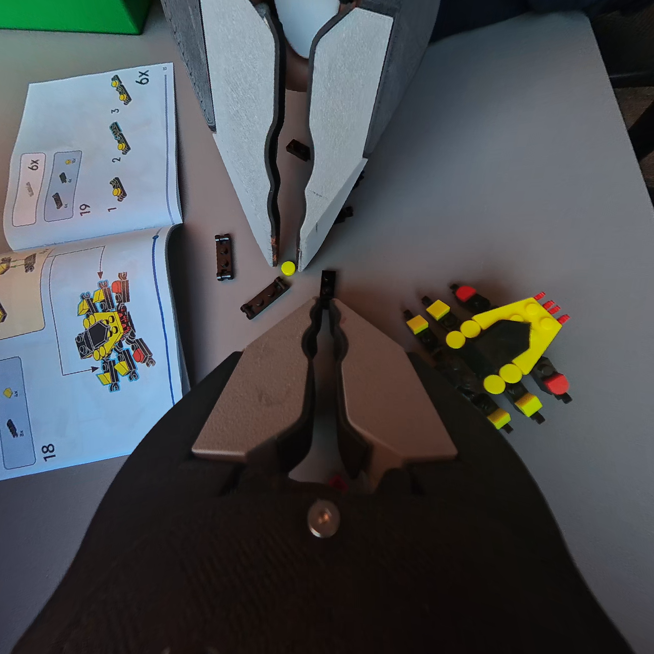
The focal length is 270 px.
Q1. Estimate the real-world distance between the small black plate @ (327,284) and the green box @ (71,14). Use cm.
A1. Roughly 27.5 centimeters.

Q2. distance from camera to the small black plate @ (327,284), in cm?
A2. I'd estimate 15.4 centimeters.

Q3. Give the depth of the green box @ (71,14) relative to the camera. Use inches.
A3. 7.7 inches.

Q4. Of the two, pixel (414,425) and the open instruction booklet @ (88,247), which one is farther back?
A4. I think the open instruction booklet @ (88,247).

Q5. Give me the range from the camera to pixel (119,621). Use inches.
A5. That's 1.5 inches.

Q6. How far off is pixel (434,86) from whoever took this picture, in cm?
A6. Depth: 19.0 centimeters.

